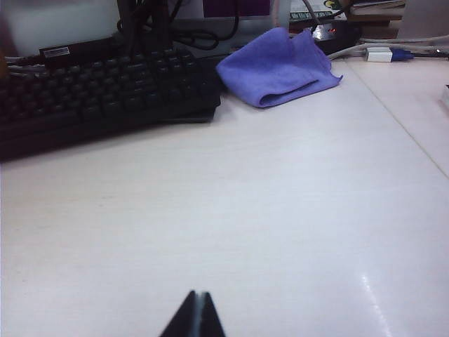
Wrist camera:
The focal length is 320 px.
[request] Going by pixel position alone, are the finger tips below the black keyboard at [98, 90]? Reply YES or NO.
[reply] YES
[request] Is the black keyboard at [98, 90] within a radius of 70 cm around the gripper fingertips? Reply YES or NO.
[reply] YES
